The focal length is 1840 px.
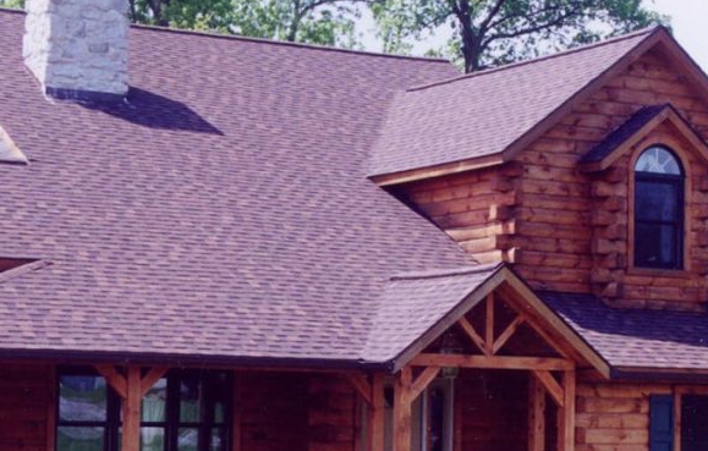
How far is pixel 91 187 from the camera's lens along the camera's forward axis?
23482 millimetres

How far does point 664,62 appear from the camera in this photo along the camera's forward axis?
26.0 metres

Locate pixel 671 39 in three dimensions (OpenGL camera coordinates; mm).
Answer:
(4441, 2595, -25790)

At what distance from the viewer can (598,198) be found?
81.7 ft

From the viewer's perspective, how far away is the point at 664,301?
25.1 meters

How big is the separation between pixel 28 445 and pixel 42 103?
590 cm

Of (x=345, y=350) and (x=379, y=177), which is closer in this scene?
(x=345, y=350)

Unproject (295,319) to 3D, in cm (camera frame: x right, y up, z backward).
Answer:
(-68, -110, -2147)

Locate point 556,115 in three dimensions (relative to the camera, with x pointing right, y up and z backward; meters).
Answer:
(2.71, 1.47, -24.60)

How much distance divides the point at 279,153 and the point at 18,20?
4.83 meters

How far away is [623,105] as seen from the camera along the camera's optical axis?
83.9 ft

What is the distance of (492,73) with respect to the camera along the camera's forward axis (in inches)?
1114

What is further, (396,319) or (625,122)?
(625,122)

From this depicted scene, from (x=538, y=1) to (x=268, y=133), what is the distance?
21.7 metres

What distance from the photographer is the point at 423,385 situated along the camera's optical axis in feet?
68.1

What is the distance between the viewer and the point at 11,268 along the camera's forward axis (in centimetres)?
2119

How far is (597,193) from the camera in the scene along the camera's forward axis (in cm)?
2488

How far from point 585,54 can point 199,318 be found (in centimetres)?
847

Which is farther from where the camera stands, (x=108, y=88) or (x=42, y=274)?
(x=108, y=88)

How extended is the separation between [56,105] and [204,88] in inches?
118

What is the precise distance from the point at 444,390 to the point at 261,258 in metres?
3.00
